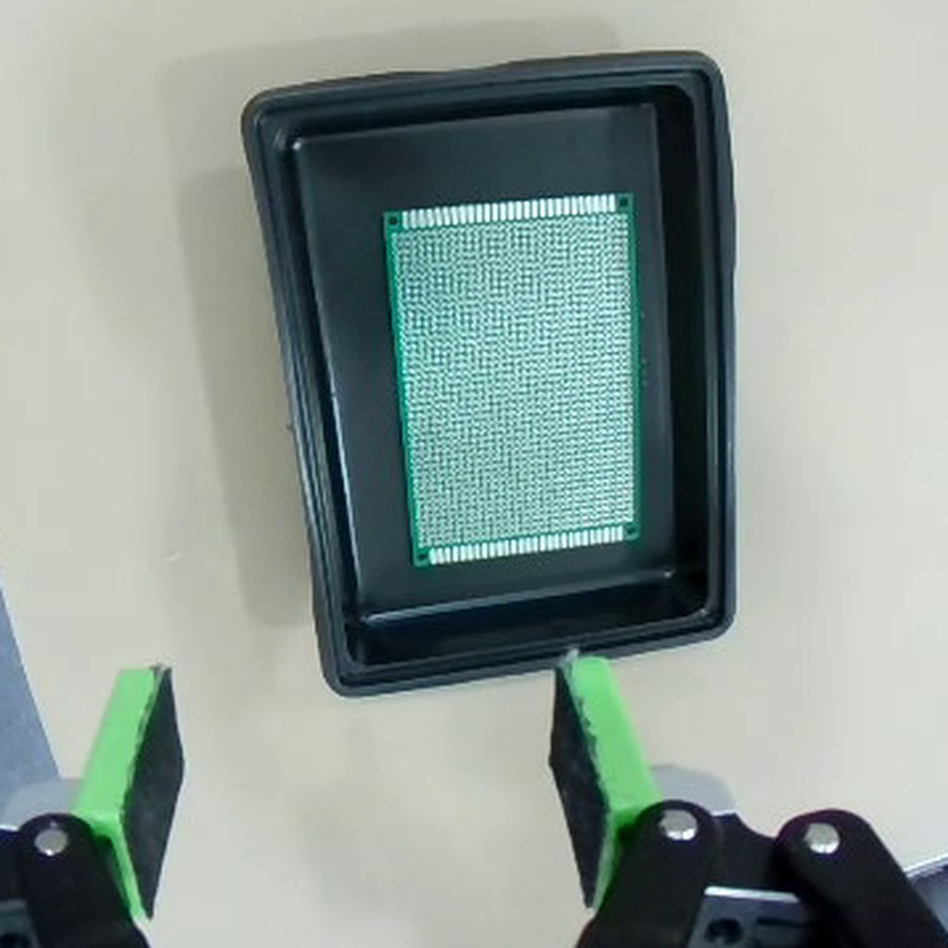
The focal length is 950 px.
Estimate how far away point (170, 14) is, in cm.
26.8
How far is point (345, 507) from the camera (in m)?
0.31
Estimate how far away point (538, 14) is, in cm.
27.2
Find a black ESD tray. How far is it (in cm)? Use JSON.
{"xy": [350, 149], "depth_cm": 27.9}
